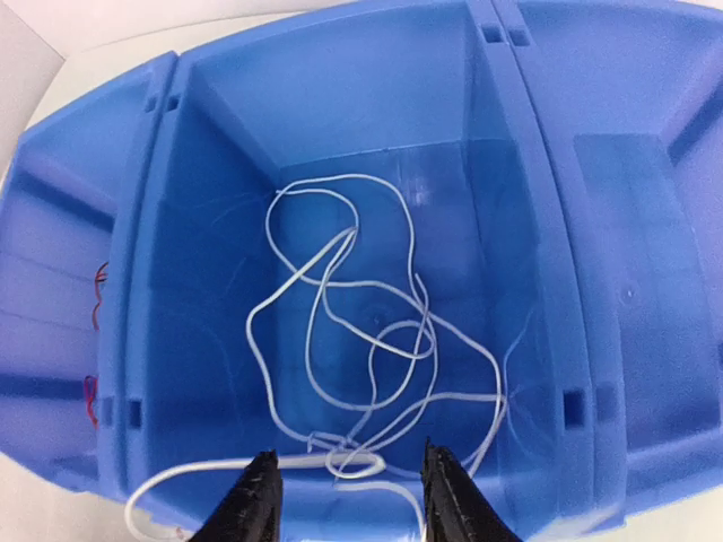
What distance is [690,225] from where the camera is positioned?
0.610 feet

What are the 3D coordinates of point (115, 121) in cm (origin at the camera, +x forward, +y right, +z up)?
(19.2, -14.4, 9.1)

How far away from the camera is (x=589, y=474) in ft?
0.269

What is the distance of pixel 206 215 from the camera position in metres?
0.174

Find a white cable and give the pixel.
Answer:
[339,339]

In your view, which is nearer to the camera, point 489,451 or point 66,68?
point 489,451

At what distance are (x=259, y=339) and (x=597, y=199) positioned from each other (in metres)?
0.221

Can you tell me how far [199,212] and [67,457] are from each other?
20.6 centimetres

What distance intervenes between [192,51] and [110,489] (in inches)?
7.83

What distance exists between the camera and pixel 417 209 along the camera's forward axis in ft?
0.753

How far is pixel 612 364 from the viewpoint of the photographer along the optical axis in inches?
3.53

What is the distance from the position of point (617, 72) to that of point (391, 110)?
0.441ft

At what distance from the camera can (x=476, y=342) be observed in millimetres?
199

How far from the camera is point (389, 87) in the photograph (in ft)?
0.624

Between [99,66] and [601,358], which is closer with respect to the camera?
[601,358]

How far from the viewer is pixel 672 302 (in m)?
0.180

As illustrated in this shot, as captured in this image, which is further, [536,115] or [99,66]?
[99,66]

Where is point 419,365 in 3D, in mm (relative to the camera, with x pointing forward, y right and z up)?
(204, 36, -51)
